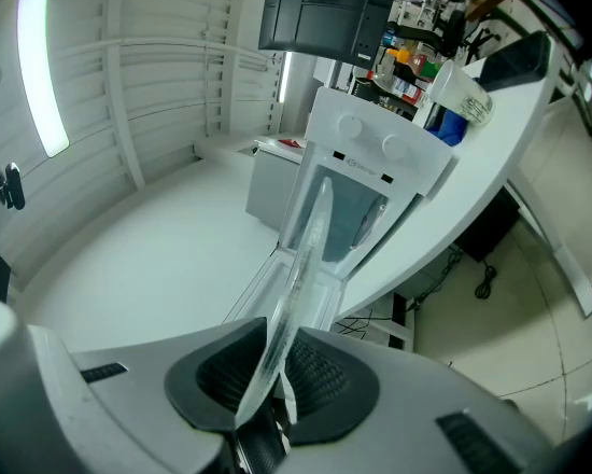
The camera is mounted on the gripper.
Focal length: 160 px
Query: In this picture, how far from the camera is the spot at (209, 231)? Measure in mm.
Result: Maybe 1229 mm.
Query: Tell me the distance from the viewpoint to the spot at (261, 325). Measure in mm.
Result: Maybe 95 mm.
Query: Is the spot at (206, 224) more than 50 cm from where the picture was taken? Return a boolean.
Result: true
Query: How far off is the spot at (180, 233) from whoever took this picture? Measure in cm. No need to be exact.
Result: 114 cm.
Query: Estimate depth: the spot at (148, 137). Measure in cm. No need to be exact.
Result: The depth is 130 cm.
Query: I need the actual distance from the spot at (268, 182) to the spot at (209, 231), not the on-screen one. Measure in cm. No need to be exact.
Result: approx 63 cm
